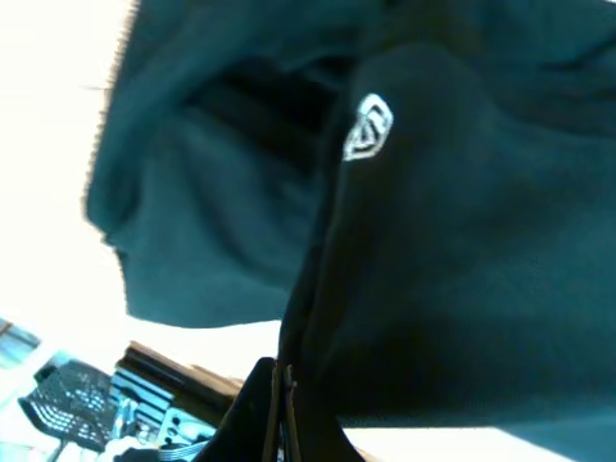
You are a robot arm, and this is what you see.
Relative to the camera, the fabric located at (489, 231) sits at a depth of 15 cm.
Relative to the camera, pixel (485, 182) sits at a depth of 15 cm.
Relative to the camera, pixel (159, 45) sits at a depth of 15 cm.
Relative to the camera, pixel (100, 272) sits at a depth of 28 cm.
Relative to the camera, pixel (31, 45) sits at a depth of 20 cm.
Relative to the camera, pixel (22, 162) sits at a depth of 25 cm.
